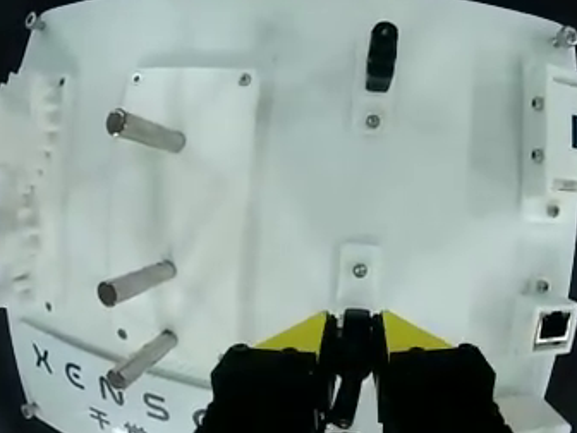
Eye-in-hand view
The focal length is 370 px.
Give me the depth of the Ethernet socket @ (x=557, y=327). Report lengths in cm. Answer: 10.6
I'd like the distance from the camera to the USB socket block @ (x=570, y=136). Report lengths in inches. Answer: 3.9
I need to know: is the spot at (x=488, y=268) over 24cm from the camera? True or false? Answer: False
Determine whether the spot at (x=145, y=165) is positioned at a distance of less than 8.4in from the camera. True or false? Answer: True
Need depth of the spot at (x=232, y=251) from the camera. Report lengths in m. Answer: 0.138
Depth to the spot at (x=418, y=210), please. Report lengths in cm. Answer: 12.9
